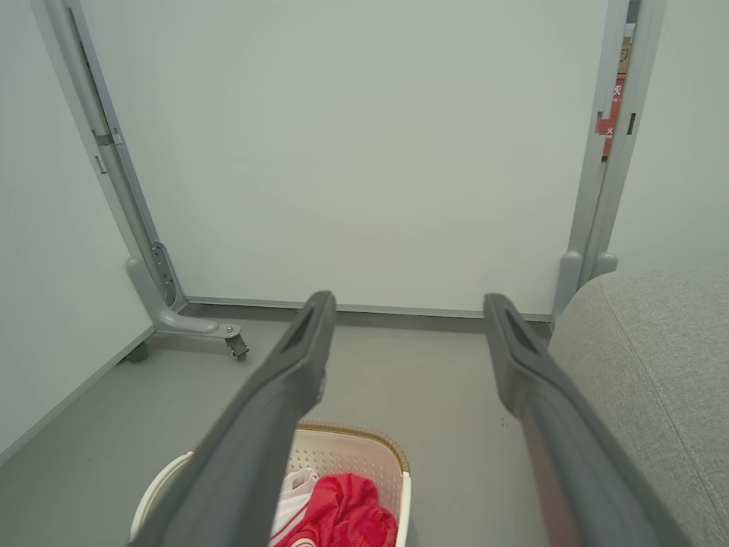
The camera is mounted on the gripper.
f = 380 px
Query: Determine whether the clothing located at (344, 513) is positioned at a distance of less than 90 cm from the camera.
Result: yes
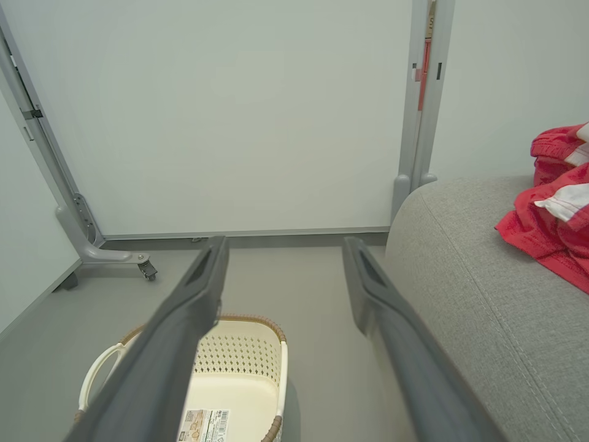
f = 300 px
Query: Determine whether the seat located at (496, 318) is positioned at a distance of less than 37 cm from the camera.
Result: yes
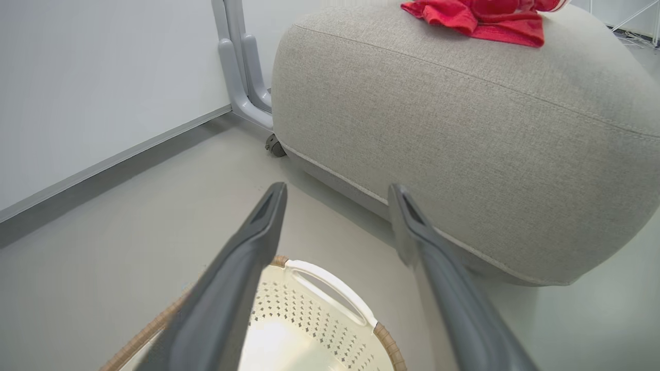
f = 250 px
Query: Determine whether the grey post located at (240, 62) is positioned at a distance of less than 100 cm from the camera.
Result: yes
